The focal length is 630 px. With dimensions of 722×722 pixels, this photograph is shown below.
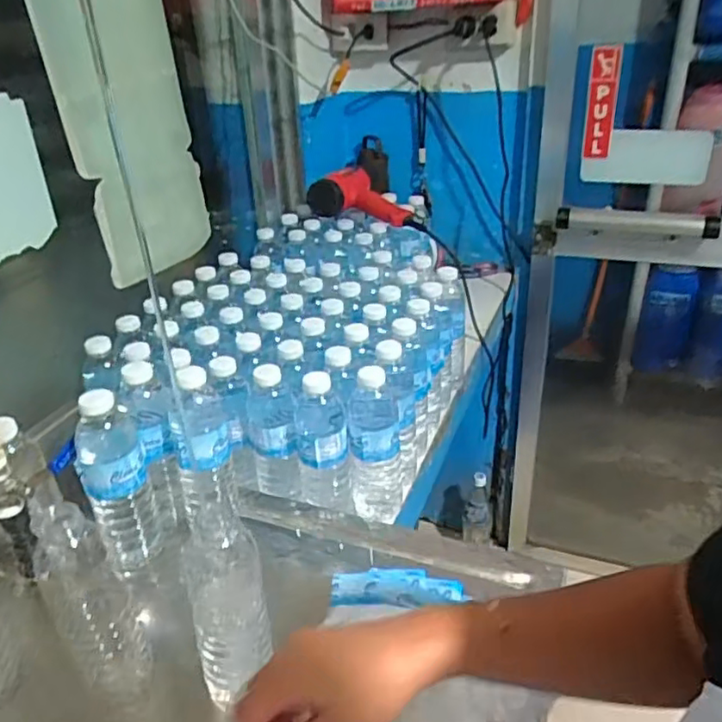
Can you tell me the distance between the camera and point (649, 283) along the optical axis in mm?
2267

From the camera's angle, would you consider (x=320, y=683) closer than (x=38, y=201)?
Yes

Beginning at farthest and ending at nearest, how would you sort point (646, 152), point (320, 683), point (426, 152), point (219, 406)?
point (426, 152)
point (646, 152)
point (219, 406)
point (320, 683)

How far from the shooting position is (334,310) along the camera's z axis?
857 mm

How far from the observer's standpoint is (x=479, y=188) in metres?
1.413

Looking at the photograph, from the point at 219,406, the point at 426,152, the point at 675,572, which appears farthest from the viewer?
the point at 426,152

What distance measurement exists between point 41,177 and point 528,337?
1108mm

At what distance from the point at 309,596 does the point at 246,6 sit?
3.680 feet

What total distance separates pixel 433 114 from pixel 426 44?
15.3 centimetres

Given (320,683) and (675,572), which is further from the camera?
(675,572)

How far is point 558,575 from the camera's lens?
650 millimetres

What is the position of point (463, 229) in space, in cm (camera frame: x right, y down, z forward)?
(23.4, -30.2, 143.5)

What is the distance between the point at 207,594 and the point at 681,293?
2155 millimetres

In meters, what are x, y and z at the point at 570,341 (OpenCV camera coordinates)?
(0.836, -0.077, 2.491)

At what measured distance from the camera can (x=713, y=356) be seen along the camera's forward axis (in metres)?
2.187

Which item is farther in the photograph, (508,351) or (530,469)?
(530,469)

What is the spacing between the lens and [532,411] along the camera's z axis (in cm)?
167.1

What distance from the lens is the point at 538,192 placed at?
56.16 inches

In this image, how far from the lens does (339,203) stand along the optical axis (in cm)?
117.1

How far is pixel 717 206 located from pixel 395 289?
64.97 inches

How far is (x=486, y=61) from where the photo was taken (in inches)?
48.91

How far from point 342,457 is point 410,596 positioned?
17.6cm

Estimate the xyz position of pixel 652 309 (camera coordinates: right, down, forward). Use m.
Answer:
(1.067, -0.187, 2.286)
